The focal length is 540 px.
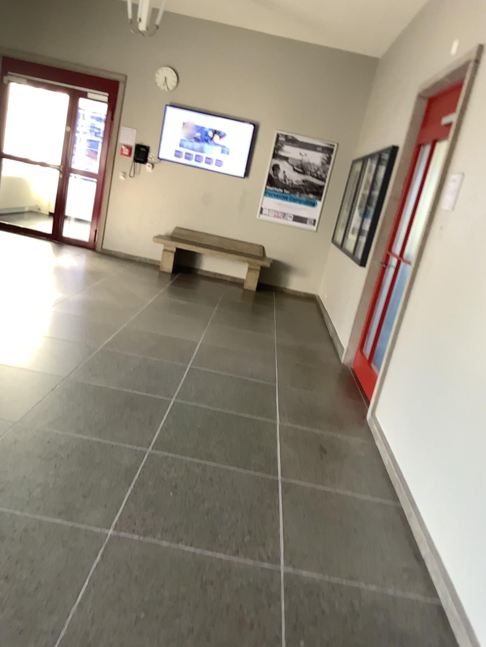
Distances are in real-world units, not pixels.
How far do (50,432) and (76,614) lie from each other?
46.3 inches

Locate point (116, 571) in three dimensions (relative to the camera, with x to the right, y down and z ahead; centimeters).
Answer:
(-45, 89, 191)

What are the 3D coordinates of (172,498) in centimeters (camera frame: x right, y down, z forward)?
(-32, 79, 241)

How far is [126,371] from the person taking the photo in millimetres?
3738

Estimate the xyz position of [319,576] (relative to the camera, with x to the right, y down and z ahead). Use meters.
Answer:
(0.30, 1.01, 2.12)

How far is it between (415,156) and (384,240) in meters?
0.74

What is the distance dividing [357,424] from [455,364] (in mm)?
1269

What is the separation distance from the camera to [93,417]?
9.79ft

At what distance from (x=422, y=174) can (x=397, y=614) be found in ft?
10.1

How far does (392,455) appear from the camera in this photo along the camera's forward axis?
10.3 feet

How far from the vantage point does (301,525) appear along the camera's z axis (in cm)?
242

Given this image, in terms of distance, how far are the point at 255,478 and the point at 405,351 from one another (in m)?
1.27

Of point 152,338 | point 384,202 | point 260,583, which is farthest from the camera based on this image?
point 384,202

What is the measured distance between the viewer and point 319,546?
2305 mm

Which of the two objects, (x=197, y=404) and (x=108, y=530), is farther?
(x=197, y=404)

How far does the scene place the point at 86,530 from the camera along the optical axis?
6.83ft

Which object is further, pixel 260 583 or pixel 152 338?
pixel 152 338

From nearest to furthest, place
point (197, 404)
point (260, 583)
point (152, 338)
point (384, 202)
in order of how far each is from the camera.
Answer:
point (260, 583) → point (197, 404) → point (152, 338) → point (384, 202)

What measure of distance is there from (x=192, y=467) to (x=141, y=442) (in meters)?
0.33

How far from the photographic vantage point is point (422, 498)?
258 centimetres

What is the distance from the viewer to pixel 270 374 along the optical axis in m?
4.34

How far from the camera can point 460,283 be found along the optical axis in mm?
2711

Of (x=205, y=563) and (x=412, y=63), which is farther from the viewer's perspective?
(x=412, y=63)
